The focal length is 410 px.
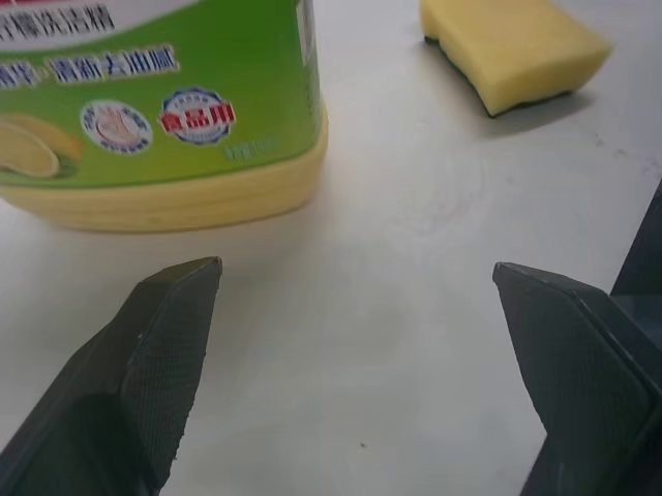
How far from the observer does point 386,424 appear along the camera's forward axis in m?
0.133

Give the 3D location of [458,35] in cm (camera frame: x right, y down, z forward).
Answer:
(7.2, -12.0, 22.7)

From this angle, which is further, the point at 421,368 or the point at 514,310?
the point at 421,368

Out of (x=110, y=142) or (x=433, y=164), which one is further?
(x=433, y=164)

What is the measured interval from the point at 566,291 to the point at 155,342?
0.072 meters

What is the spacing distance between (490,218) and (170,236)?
0.476ft

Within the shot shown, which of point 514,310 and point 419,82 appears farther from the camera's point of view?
point 419,82

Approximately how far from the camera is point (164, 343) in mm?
68

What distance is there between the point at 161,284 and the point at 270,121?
0.286ft

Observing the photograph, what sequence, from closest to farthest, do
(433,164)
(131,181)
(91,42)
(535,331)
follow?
(535,331) < (91,42) < (131,181) < (433,164)

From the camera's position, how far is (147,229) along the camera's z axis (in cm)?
18.4

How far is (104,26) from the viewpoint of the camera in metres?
0.110

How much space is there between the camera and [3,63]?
0.382ft

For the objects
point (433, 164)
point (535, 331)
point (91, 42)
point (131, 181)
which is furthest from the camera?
point (433, 164)

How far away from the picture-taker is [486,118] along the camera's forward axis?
0.217m

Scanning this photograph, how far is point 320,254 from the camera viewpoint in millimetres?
177

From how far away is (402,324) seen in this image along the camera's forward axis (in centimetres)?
15.4

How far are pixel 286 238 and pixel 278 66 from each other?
0.075m

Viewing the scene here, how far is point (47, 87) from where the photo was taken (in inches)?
4.85

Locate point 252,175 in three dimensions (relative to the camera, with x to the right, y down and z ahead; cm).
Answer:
(-3.1, -2.9, 16.0)

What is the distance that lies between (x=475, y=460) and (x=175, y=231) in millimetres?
151

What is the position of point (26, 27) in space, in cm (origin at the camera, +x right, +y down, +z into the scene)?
(-8.2, -6.0, 10.9)

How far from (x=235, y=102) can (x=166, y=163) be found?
3.7cm
